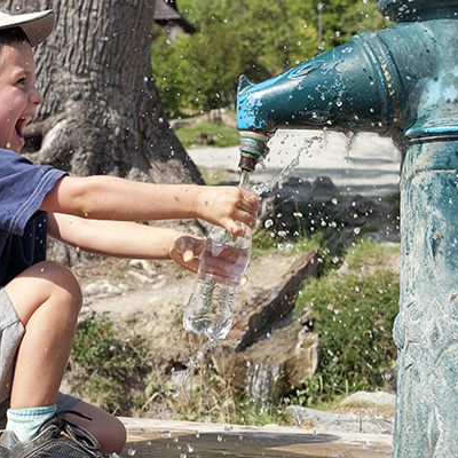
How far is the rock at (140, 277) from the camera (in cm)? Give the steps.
Opposite edges: (127, 271), (153, 283)
Physical size ~ 19.5 cm
Apparent size = sqrt((153 - 127)**2 + (283 - 271)**2) = 29 px
Focal length ~ 770 px
Depth = focal length * physical size / apparent size = 770 * 19.5 / 29 = 517.8 cm
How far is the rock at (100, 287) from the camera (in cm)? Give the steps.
Opposite edges: (82, 290), (124, 288)
Physical size ~ 27.1 cm
Apparent size = sqrt((124 - 82)**2 + (290 - 288)**2) = 42 px
Depth = focal length * physical size / apparent size = 770 * 27.1 / 42 = 496.8 cm
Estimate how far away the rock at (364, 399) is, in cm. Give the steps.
Opposite edges: (342, 400), (395, 400)
Physical size ~ 27.7 cm
Apparent size = 395 - 342 = 53 px
Depth = focal length * physical size / apparent size = 770 * 27.7 / 53 = 402.4 cm
